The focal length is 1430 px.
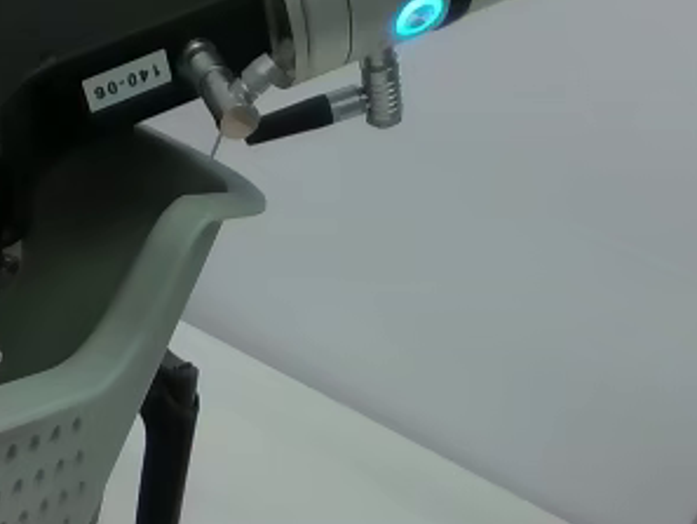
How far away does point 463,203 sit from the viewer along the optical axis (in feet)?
3.05

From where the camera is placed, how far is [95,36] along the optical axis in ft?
1.07

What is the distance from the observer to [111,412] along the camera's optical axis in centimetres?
31.6

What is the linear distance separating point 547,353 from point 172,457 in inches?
18.69

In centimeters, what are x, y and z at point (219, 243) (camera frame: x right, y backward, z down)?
(-8.9, -98.7, -1.3)

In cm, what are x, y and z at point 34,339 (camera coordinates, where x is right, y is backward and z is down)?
(-8.6, -38.6, 2.1)

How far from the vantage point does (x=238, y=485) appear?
71.8 cm

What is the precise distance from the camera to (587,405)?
0.91 m

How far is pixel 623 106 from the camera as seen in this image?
0.90m

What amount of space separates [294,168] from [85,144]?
1.932 feet

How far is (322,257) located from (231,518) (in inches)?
12.51

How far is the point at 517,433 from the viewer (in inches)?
36.44

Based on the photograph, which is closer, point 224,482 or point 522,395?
point 224,482

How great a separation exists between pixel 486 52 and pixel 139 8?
608 mm

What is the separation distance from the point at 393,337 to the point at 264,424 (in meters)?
0.15

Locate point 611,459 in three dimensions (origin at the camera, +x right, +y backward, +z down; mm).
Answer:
(164, -907, 124)

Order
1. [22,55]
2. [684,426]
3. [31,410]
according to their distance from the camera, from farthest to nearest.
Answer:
[684,426] > [22,55] > [31,410]

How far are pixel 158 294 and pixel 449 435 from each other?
663mm

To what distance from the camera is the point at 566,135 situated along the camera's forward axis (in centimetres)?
90.7

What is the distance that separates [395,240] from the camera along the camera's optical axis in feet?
3.10

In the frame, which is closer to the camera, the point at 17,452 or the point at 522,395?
the point at 17,452

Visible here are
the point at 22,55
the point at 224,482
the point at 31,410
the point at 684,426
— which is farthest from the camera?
the point at 684,426
